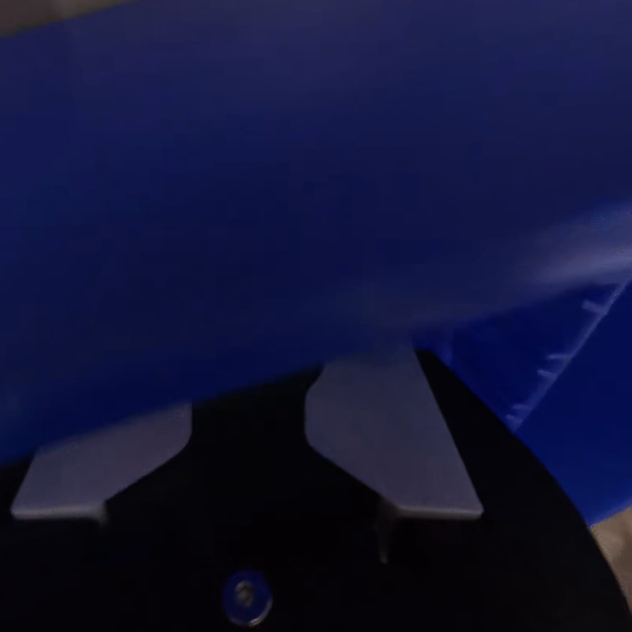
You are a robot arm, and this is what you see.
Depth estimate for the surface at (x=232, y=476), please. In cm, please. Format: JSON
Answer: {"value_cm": 10.8}
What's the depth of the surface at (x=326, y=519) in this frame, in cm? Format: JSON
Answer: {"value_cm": 8.2}
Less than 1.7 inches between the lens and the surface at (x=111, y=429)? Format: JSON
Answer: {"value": false}
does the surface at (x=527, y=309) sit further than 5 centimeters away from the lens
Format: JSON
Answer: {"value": true}
